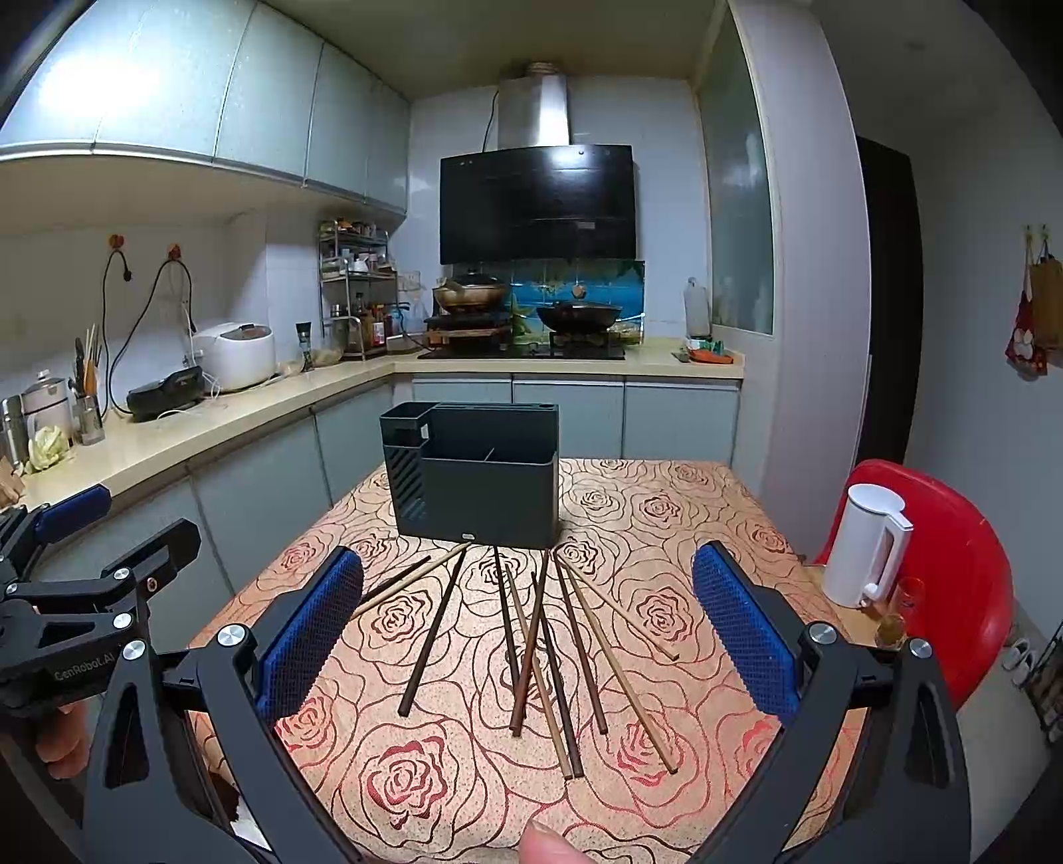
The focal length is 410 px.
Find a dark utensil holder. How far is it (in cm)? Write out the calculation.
Pixel: (470, 472)
Edge pixels: (468, 540), (471, 404)
Size in the image = sqrt((471 - 468)^2 + (540 - 404)^2) = 136 px
True size ≈ 17.0 cm
Distance from the camera = focal length * true size / size in the image = 410 * 17.0 / 136 = 51.2 cm
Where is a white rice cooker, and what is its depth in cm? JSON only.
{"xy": [238, 355], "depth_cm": 100.2}
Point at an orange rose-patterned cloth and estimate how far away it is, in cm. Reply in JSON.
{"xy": [463, 772], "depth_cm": 20.7}
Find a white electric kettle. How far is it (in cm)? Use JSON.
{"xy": [862, 565], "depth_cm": 55.9}
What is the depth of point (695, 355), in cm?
129.6
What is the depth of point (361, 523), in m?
0.546
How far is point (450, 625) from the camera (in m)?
0.360
